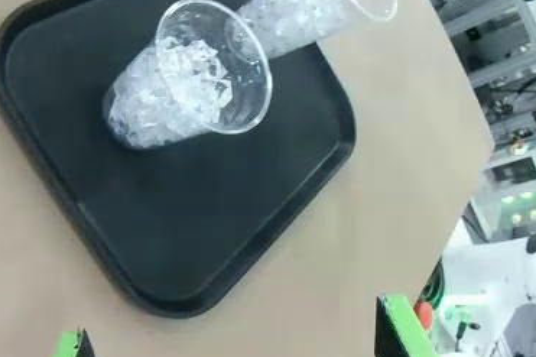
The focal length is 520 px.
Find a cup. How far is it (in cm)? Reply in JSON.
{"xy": [200, 80], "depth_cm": 34.9}
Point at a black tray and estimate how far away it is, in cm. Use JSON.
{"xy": [176, 218], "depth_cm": 41.0}
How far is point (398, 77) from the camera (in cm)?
68.4
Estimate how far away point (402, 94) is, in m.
0.682
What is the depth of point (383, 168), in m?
0.612
